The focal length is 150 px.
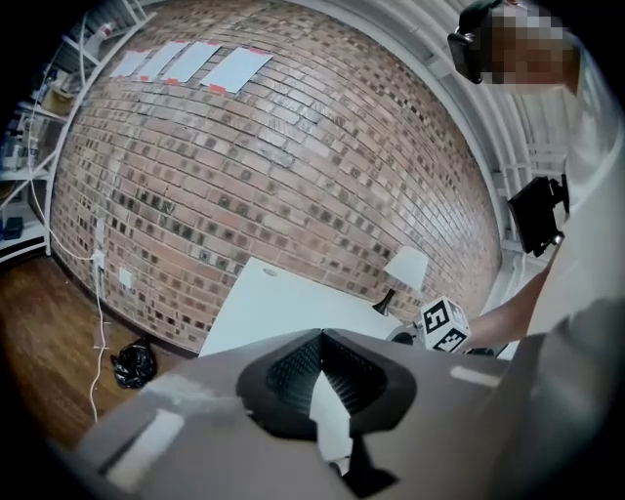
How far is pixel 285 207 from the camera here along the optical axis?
0.583 metres

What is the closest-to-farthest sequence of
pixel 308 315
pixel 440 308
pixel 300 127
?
pixel 440 308 < pixel 308 315 < pixel 300 127

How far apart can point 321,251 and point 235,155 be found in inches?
21.45

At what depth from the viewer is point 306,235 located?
0.636m

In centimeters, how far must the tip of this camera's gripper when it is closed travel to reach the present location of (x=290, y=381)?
5.2

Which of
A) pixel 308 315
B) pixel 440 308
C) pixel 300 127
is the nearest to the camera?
pixel 440 308

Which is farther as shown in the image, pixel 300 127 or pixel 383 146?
pixel 383 146

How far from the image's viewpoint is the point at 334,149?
570 millimetres

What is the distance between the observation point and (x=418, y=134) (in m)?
0.651

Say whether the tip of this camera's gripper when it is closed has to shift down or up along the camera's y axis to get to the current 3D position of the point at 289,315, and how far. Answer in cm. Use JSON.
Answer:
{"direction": "down", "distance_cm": 9.6}

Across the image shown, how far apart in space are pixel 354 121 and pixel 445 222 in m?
0.927

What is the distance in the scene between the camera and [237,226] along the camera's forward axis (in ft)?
1.804

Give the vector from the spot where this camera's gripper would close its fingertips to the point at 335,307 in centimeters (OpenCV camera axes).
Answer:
(6.0, 14.1, 41.6)

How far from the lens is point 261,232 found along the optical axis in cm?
58.2

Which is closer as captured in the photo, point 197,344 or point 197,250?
point 197,250

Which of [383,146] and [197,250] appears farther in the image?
[383,146]

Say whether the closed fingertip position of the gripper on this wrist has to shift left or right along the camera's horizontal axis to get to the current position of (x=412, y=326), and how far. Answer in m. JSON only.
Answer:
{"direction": "right", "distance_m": 0.200}

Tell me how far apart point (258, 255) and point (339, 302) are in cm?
39.3

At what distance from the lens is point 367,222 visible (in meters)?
0.699

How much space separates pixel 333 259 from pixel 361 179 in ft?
1.328

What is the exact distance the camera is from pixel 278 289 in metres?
0.448

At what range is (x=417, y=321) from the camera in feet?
0.829

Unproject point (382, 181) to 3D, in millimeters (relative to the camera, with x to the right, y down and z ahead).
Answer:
(328, -369, 664)

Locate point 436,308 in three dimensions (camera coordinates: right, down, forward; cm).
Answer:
(22.2, 10.0, 22.3)

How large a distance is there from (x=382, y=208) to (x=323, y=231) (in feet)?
1.102

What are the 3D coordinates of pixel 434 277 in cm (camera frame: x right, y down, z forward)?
(92.1, 18.5, 98.2)

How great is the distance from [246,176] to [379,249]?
71.7 centimetres
